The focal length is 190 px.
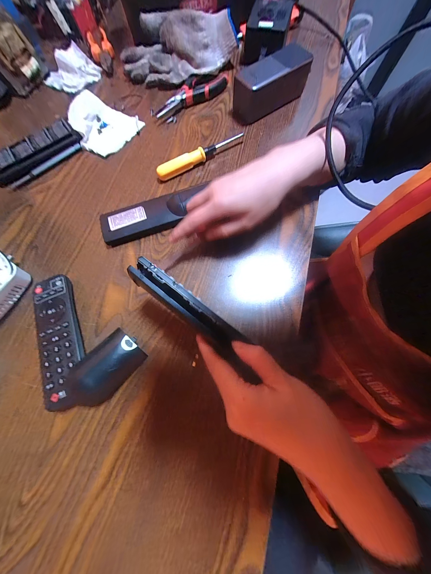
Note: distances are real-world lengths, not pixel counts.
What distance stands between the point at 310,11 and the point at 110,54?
0.43m

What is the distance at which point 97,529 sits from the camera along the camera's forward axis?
0.18 meters

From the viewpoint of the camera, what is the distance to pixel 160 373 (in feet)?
0.73

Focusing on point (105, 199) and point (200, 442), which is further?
point (105, 199)

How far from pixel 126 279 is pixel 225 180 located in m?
0.18

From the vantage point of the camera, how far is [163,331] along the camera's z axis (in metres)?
0.23

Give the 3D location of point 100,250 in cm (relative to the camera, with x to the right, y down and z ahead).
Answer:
(-16.9, -5.3, 27.3)

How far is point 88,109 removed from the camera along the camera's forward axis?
13.12 inches

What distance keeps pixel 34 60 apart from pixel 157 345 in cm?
60.4

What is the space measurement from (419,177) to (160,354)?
304 millimetres

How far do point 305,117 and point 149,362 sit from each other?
1.599 feet

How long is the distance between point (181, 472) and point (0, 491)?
0.597ft

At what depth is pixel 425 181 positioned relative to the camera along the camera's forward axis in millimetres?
152

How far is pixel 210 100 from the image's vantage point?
0.36m

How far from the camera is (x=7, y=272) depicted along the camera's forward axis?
0.760ft

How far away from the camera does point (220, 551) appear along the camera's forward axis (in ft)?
0.56

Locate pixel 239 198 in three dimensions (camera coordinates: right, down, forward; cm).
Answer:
(2.6, -9.3, 19.5)

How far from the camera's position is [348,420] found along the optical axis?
0.31 metres

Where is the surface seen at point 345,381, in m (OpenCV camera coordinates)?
(0.227, 0.165, 0.325)
